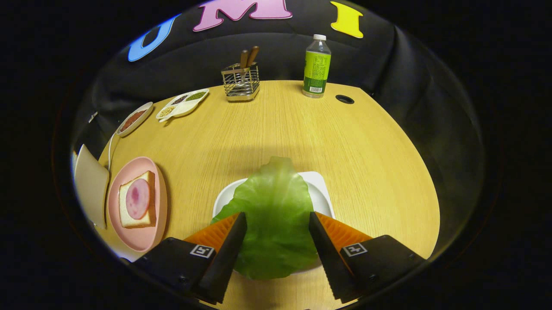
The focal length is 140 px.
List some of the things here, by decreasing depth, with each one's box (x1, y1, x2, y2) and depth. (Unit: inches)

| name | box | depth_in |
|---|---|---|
| white divided plate | [156, 89, 209, 119] | 12.0 |
| metal wire basket | [221, 62, 260, 102] | 11.2 |
| green plastic bottle | [302, 34, 331, 98] | 9.1 |
| white divided plate | [213, 171, 335, 275] | 6.3 |

